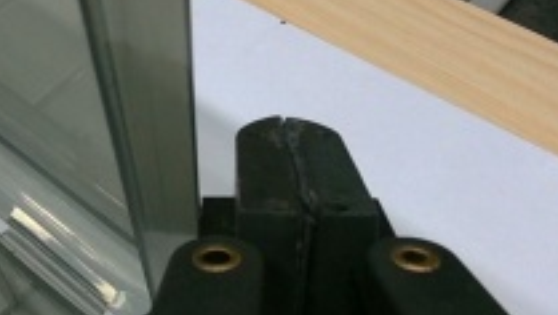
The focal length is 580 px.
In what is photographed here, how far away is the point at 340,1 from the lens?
0.29 m

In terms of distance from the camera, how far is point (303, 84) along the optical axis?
0.22 m

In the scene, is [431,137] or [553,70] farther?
[553,70]

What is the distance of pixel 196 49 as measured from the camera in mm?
228

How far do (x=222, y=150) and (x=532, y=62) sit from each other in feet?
0.55

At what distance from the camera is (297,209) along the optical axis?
7.8 centimetres

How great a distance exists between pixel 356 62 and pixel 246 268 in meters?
0.18

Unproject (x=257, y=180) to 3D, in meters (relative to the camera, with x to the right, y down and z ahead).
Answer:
(-0.003, 0.003, 0.083)

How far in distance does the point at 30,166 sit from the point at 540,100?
223mm

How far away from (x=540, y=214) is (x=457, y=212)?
2.7cm

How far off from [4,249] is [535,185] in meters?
0.17

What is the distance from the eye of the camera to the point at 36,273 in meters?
0.12

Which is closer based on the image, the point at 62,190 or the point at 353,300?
the point at 353,300

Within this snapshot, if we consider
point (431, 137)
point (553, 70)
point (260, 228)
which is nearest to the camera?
point (260, 228)

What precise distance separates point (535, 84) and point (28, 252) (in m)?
0.23

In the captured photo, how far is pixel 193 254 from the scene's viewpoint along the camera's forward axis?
0.229ft

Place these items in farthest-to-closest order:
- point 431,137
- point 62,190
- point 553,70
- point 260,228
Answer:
point 553,70 > point 431,137 > point 62,190 > point 260,228

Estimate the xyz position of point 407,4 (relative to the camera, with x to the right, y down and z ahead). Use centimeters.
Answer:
(6.5, -7.9, 29.9)

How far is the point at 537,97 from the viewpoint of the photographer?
10.52 inches

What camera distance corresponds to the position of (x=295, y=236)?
7.7 cm

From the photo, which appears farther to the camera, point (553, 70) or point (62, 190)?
point (553, 70)

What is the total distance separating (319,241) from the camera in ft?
0.25

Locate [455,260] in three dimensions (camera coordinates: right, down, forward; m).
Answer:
(0.021, 0.012, 0.072)
